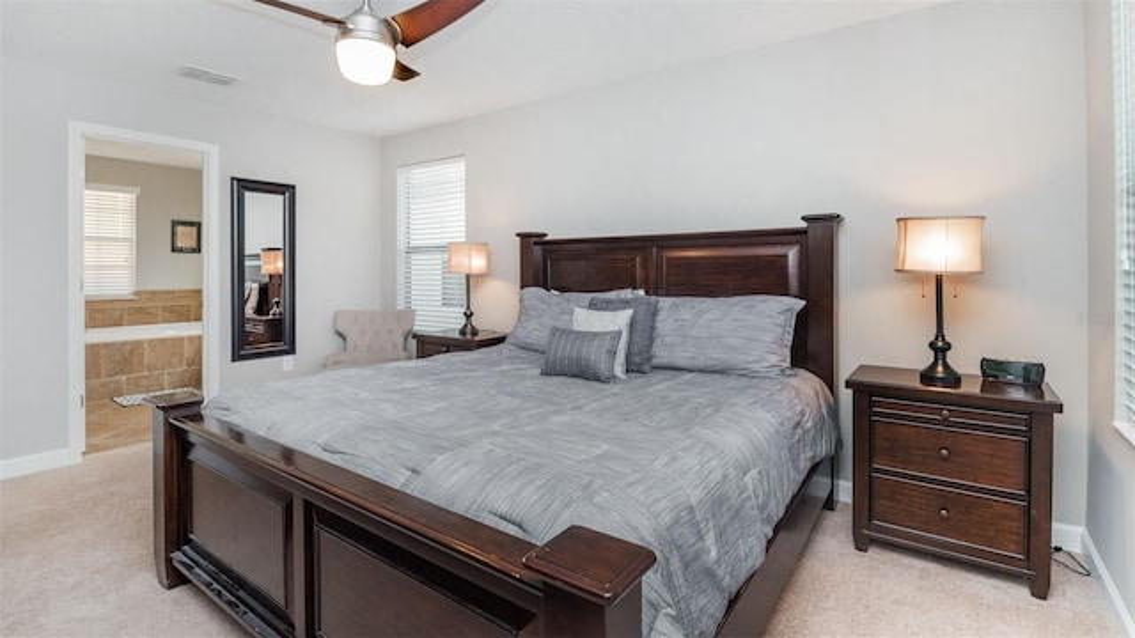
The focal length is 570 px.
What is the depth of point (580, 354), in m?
2.66
